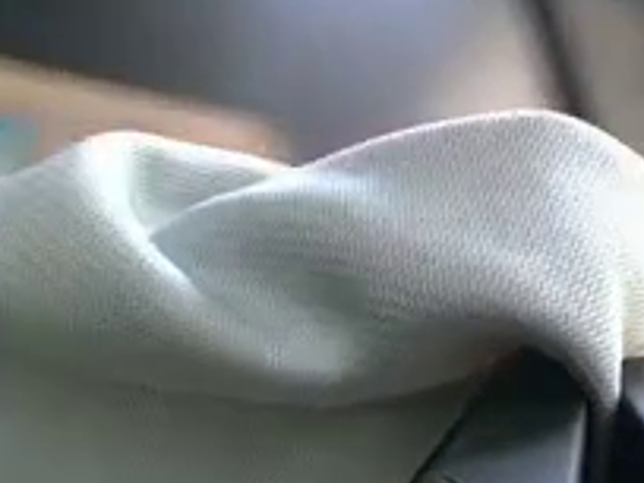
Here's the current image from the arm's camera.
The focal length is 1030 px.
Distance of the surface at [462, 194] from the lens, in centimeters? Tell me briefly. From the viewpoint of this photo, the surface at [462, 194] is 10.8 cm away.
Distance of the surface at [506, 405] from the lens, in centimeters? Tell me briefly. From the viewpoint of this photo, the surface at [506, 405] is 8.7 cm away.
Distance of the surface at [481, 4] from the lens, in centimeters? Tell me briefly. From the viewpoint of this photo, the surface at [481, 4] is 71.5 cm away.
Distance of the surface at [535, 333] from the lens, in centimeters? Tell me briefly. From the viewpoint of this photo, the surface at [535, 333] is 9.5 cm away.
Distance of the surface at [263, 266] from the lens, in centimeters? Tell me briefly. From the viewpoint of this photo, the surface at [263, 266] is 11.3 cm away.
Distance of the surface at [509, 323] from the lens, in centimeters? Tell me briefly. From the viewpoint of this photo, the surface at [509, 323] is 9.7 cm away.
